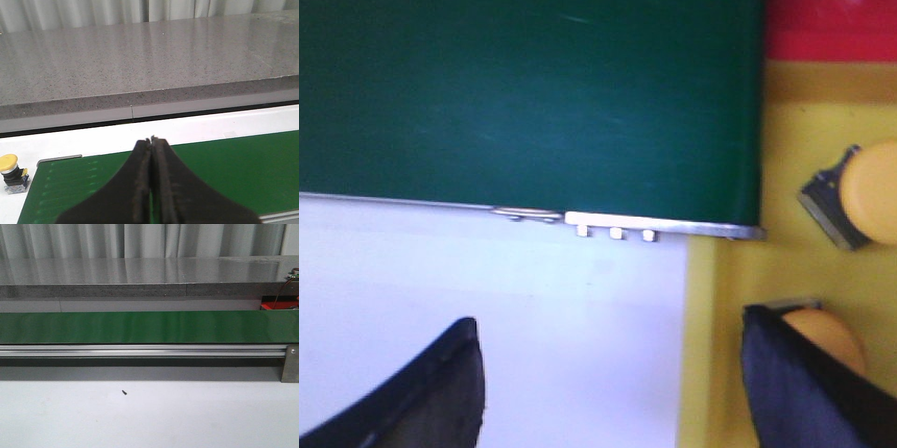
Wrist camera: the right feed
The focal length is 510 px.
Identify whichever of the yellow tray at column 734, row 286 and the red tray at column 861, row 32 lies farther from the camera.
That's the yellow tray.
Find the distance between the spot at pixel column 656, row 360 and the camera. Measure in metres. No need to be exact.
That's 0.28 m.
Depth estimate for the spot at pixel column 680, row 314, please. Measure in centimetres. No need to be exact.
It's 28 cm away.
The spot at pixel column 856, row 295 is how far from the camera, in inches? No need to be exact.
Roughly 10 in.
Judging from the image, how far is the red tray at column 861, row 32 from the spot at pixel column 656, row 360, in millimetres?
It comes to 189 mm.
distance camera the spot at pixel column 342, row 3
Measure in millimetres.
232 mm.
